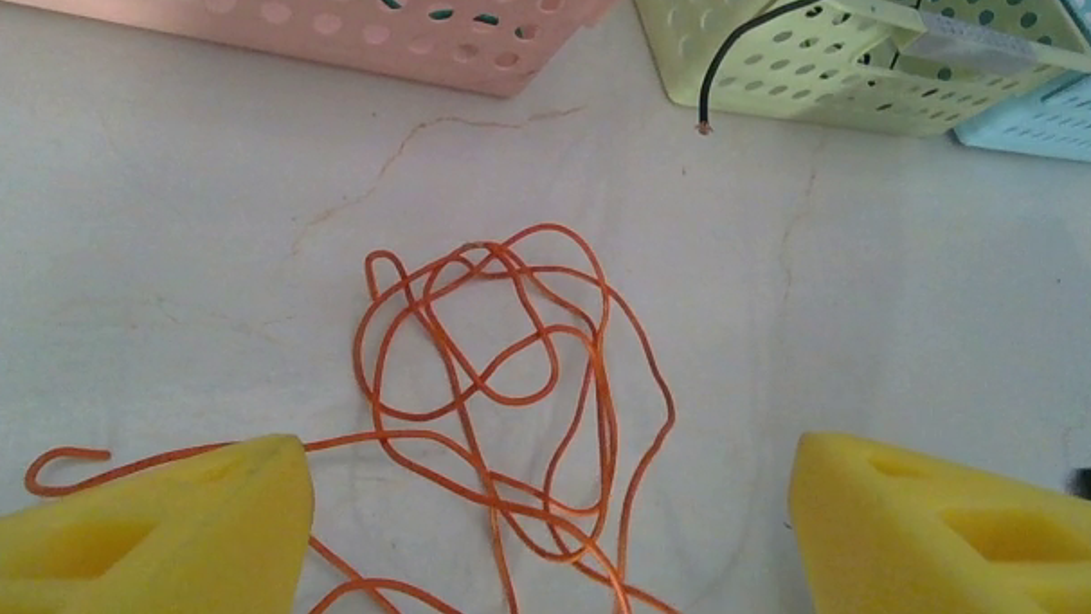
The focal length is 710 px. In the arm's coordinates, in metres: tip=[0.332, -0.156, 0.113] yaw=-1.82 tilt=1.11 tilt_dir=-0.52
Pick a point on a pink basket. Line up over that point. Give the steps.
Pink basket: pixel (323, 9)
Spot straight below the gripper: (355, 560)
Gap right in the image ≈ -0.038 m
Gap up in the image ≈ 0.134 m
Image right, in the arm's axes = (cos(yaw), sin(yaw)) = (cos(-1.82), sin(-1.82)) = (-0.247, -0.969)
Image up, in the arm's axes = (-sin(yaw), cos(yaw)) = (0.969, -0.247)
Move = gap right × image right + gap up × image up = -0.038 × (-0.247, -0.969) + 0.134 × (0.969, -0.247) = (0.139, 0.004) m
New position = tip + move = (0.332, -0.156) + (0.139, 0.004) = (0.471, -0.152) m
Distance to move = √(0.139² + 0.004²) = 0.139 m
Already lined up (within 0.02 m)? 0.139 ≥ 0.02, so no
